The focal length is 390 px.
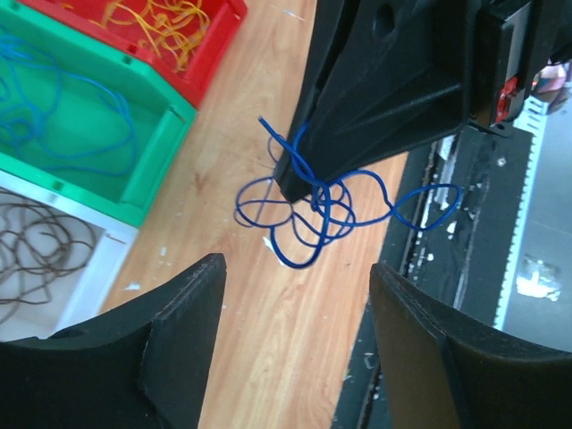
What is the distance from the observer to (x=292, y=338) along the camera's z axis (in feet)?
1.26

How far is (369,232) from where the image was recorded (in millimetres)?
415

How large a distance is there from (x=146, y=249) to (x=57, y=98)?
165 millimetres

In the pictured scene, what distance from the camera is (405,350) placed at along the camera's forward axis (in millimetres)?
94

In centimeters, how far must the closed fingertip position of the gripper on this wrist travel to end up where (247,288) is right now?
24.4

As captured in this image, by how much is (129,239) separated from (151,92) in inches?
5.02

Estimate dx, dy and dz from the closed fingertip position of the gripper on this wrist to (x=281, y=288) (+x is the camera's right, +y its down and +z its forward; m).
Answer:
(-0.009, 0.054, 0.241)

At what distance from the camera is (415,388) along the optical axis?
86 millimetres

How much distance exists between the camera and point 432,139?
157 mm

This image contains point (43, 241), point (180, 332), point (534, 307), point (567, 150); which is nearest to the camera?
point (180, 332)

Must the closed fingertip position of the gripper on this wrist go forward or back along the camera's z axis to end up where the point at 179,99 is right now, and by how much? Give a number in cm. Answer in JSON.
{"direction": "forward", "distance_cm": 19.6}

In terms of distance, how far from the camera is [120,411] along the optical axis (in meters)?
0.07

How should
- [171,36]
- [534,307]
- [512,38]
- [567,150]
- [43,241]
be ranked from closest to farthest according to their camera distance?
[512,38], [43,241], [171,36], [534,307], [567,150]

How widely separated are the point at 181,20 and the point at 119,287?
267 mm

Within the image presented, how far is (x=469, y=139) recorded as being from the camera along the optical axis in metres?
0.45

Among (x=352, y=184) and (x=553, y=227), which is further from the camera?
(x=553, y=227)

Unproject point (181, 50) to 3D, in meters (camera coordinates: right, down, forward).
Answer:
(-0.104, -0.164, 0.389)

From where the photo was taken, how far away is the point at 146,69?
0.31 metres

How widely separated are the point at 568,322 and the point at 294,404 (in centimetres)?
34.3

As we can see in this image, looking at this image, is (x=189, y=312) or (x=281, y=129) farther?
(x=281, y=129)

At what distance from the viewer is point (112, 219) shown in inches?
12.48

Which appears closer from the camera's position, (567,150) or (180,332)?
(180,332)

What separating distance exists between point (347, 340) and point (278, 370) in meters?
0.08

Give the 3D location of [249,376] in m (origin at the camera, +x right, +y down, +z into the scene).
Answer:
(-0.035, 0.158, 0.373)

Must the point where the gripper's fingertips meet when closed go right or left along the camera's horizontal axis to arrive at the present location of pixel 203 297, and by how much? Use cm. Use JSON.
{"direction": "left", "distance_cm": 2.9}

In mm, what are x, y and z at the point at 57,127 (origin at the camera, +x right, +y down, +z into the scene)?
(-213, -81, 366)

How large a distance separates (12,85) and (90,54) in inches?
4.25
